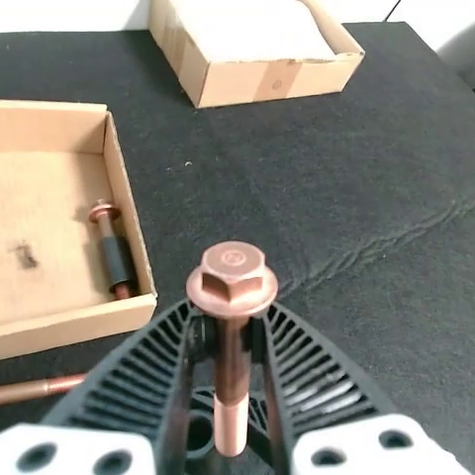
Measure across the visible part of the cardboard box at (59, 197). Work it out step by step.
Actual size ≈ 14.8 cm
Edges: (59, 103), (59, 345)
Size in pixels = 345 − 103 = 242 px
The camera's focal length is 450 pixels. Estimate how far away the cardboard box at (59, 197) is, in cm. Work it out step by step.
Distance = focal length × actual size / size in pixels = 450 × 14.8 / 242 = 27.5 cm
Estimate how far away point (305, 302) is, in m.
0.325
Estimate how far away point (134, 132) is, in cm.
35.5
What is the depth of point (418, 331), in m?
0.347
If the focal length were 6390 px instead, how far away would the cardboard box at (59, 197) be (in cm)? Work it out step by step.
Distance = focal length × actual size / size in pixels = 6390 × 14.8 / 242 = 390.8 cm
